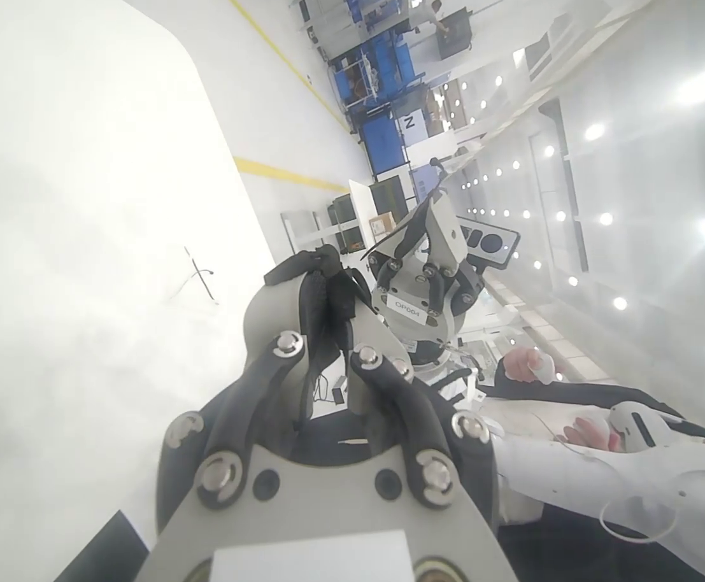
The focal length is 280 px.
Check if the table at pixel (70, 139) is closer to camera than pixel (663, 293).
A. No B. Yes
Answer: B.
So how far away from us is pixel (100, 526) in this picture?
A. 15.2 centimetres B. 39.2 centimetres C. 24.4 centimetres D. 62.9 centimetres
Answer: C.
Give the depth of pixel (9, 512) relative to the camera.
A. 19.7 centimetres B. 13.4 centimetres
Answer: A.
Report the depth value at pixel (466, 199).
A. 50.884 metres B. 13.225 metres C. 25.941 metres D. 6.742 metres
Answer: D.
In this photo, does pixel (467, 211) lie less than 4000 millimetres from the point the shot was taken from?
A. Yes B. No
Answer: B.
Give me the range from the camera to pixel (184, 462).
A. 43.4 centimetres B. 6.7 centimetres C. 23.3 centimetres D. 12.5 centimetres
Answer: B.
